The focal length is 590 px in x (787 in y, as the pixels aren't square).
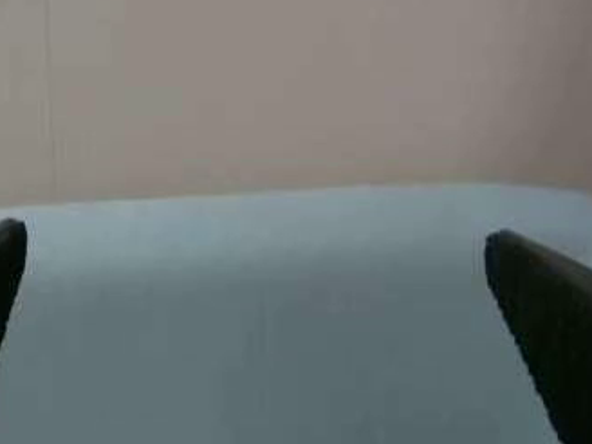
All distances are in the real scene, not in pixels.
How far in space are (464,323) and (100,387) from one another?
0.397 meters

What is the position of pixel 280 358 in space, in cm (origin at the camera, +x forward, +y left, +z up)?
(59.6, 1.8, -10.4)

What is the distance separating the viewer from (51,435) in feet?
1.686

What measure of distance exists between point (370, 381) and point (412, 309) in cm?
7.3

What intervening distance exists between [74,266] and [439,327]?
391 millimetres

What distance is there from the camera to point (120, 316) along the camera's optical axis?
0.525 m

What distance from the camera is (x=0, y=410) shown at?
491mm

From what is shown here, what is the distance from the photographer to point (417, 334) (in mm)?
656

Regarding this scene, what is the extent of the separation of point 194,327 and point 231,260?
6.1 cm

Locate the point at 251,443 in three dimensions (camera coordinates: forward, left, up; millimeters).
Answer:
(599, 47, -171)

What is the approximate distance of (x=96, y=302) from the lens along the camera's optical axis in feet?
1.691

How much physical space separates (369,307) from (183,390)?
204 mm

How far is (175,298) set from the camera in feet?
1.791

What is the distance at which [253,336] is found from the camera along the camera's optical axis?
1.903 ft

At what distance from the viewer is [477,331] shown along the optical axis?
686 millimetres

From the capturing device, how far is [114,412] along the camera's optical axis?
1.757ft

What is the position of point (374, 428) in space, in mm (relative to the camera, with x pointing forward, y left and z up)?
(655, -83, -170)
